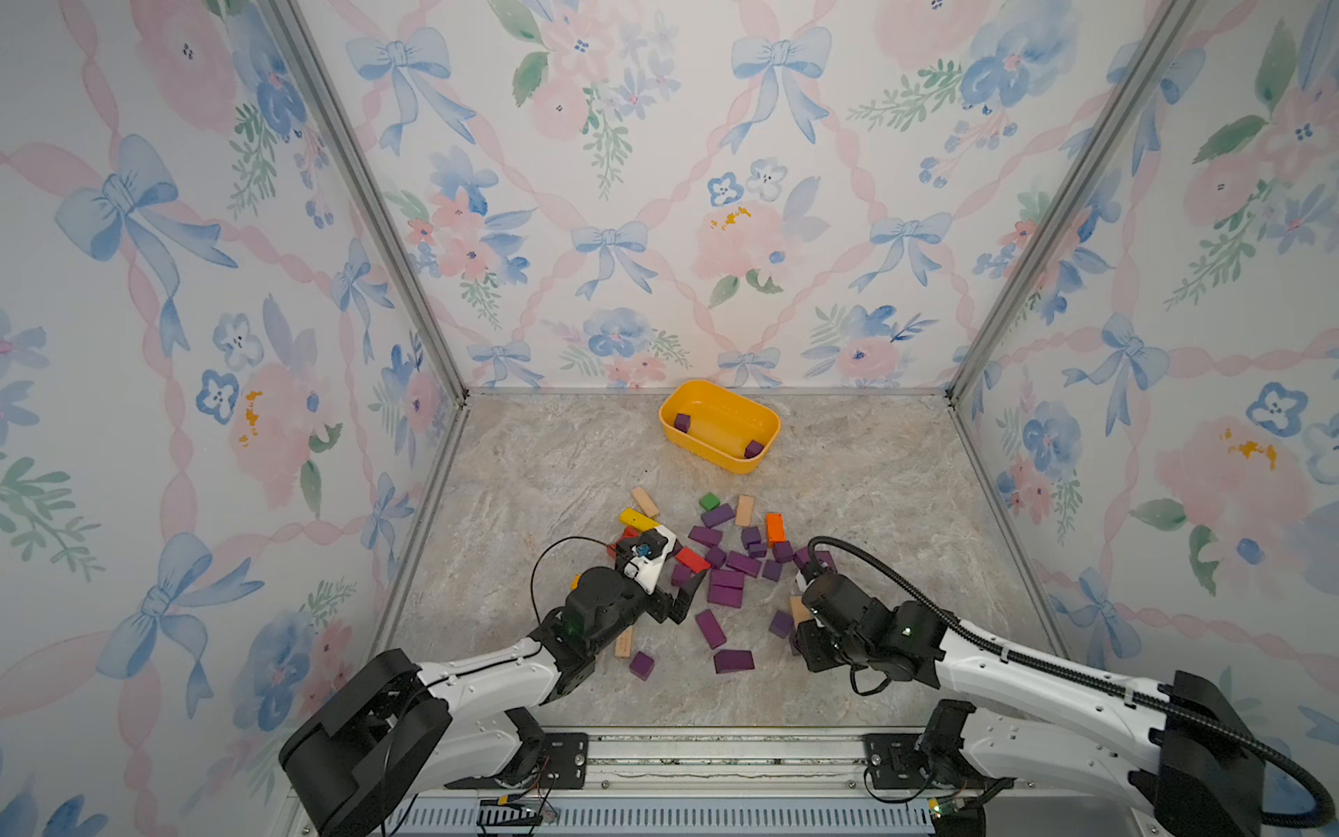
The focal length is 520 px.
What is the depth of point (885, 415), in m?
1.194
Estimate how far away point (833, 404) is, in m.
1.214
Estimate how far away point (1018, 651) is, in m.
0.515
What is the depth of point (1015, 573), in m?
0.951
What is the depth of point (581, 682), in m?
0.664
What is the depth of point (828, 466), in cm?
110.1
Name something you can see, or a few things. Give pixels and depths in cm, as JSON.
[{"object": "purple cube", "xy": [641, 664], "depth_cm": 82.5}, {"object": "purple cube", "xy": [782, 623], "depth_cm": 86.6}, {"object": "purple brick centre slanted", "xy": [738, 562], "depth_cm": 95.6}, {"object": "natural wood brick", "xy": [744, 510], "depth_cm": 102.4}, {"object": "yellow long brick", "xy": [639, 520], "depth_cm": 100.2}, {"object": "yellow plastic storage bin", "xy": [724, 420], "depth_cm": 116.6}]
